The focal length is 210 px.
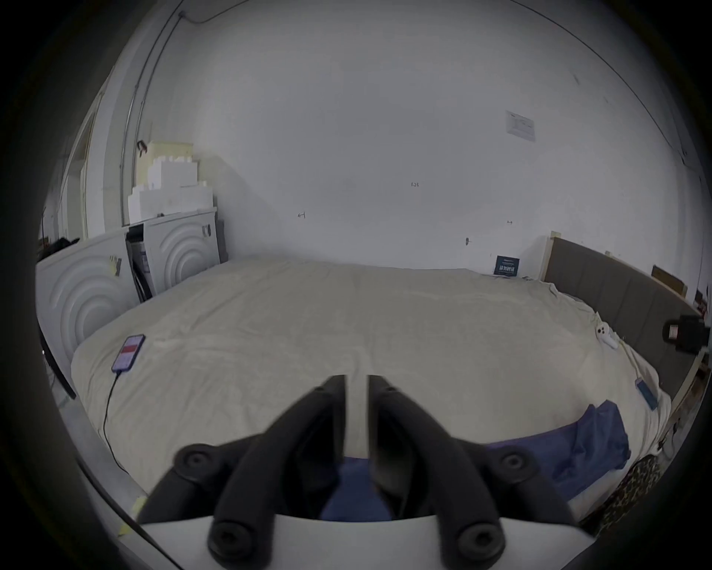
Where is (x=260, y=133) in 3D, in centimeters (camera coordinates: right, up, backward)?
(-60.2, 95.3, -100.5)

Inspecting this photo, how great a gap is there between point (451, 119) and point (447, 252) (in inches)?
30.66

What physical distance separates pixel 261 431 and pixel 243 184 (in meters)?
1.389

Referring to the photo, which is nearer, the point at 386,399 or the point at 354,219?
the point at 386,399

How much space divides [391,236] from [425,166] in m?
0.440

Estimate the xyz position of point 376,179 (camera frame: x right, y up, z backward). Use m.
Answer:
(0.109, 0.576, -1.045)

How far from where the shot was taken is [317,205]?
3.750 ft

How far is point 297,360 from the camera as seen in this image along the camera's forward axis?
437 millimetres

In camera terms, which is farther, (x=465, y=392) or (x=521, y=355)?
(x=521, y=355)

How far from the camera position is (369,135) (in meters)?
0.955

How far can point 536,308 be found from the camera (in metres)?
0.650

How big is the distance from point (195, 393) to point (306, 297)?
479 mm

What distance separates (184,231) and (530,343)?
1602 millimetres

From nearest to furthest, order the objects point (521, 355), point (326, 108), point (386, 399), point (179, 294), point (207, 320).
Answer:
point (386, 399) → point (521, 355) → point (207, 320) → point (179, 294) → point (326, 108)

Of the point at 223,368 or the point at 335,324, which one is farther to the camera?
the point at 335,324

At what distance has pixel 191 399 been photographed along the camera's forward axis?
0.288 meters

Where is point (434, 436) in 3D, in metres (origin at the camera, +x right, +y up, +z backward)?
(0.026, -0.051, -0.056)

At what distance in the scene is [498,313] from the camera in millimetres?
635

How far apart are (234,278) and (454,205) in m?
1.188

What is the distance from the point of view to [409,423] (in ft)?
0.209

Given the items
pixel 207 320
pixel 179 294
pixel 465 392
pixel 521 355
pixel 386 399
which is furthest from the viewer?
pixel 179 294

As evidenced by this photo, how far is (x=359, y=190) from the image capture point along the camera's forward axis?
3.552 feet

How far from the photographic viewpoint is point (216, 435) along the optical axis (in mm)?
240
